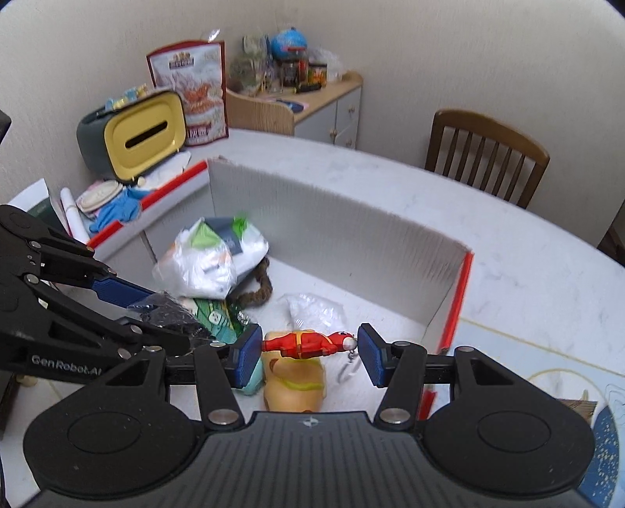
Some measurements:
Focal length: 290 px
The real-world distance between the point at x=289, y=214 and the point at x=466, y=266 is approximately 17cm.
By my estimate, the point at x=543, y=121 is 71cm from the camera.
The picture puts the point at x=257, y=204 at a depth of 29cm.
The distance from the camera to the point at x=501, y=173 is 86cm.
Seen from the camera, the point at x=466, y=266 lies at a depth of 19cm.
